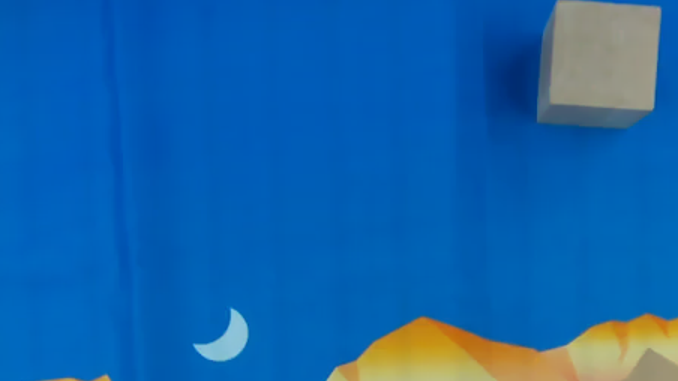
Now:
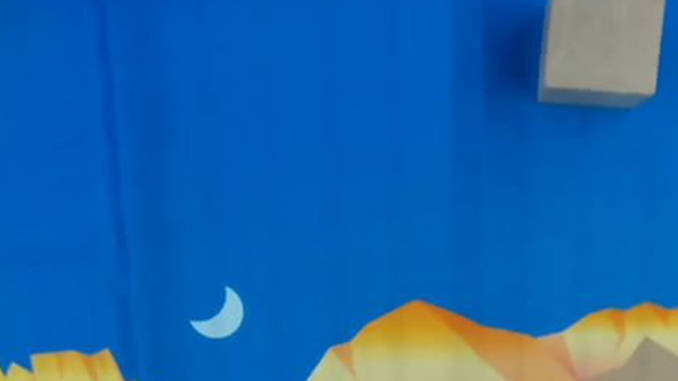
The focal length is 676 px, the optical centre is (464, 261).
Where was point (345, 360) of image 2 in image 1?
[352, 380]
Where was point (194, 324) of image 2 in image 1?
[197, 347]
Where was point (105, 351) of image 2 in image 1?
[104, 378]
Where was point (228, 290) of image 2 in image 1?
[233, 312]
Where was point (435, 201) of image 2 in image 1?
[440, 219]
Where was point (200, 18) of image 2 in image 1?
[207, 45]
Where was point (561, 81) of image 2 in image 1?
[564, 98]
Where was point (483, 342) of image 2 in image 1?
[489, 358]
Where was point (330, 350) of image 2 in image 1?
[336, 369]
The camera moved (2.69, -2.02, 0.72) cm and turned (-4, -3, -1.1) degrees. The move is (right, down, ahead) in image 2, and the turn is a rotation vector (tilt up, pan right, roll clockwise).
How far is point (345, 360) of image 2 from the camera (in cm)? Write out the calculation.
In image 1: (352, 380)
Lens distortion: small
With the camera's turn undone = (352, 380) rotated by (4, 3, 1.1) degrees = (387, 329)
Parallax in x = 387 - 345 = 42 px
Pixels from centre = 387 - 464 = -77 px
Depth = (focal length · move right - pixels from centre · move ahead) / parallax = (676 · 2.69 - (-77) · 0.72) / 42 = (1818.44 - (-55.44)) / 42 = 1873.88 / 42 = 44.6 cm
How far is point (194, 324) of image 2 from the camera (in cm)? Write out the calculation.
In image 1: (197, 347)
Lens distortion: small
With the camera's turn undone = (197, 347) rotated by (4, 3, 1.1) degrees = (238, 294)
Parallax in x = 238 - 194 = 44 px
Pixels from centre = 238 - 464 = -226 px
Depth = (focal length · move right - pixels from centre · move ahead) / parallax = (676 · 2.69 - (-226) · 0.72) / 44 = (1818.44 - (-162.72)) / 44 = 1981.16 / 44 = 45.0 cm
